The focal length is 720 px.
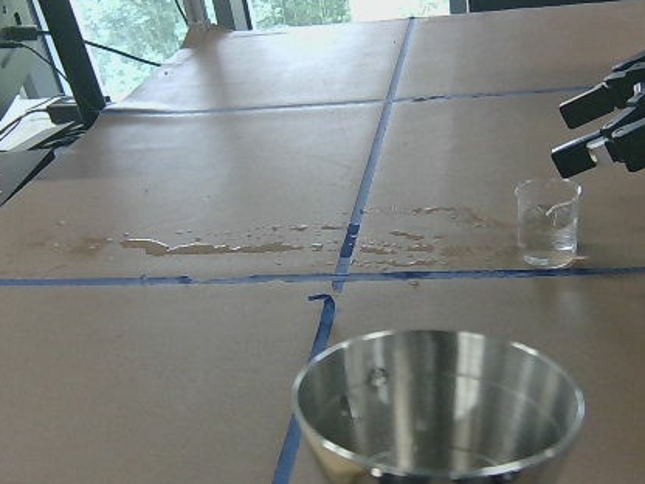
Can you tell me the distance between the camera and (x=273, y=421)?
1.525ft

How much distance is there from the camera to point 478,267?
579 millimetres

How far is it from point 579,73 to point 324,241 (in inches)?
19.06

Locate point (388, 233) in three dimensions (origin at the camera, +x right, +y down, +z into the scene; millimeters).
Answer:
(60, -8, 648)

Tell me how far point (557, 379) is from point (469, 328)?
0.308 metres

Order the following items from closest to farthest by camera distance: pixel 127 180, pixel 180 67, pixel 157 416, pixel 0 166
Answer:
pixel 157 416, pixel 127 180, pixel 0 166, pixel 180 67

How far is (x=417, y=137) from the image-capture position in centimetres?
82.1

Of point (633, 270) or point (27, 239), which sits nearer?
point (633, 270)

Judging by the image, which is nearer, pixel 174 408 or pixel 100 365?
pixel 174 408

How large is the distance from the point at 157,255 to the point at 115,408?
0.658 ft

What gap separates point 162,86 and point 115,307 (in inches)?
23.18

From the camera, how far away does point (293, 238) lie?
2.178ft

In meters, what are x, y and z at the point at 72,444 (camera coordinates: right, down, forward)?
(-0.161, 0.131, 0.476)

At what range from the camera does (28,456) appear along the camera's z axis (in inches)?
18.58

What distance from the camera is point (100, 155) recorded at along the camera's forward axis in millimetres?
900

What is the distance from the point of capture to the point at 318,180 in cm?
75.8

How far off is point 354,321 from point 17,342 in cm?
26.8

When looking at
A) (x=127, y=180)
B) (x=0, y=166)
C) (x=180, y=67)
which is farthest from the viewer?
(x=180, y=67)

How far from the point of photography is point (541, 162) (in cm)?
72.4

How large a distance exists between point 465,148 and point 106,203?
0.389 m

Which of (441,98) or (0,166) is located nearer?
(441,98)

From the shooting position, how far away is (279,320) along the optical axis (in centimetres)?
55.9

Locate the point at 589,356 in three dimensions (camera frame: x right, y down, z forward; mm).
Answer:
(179, 76, 470)
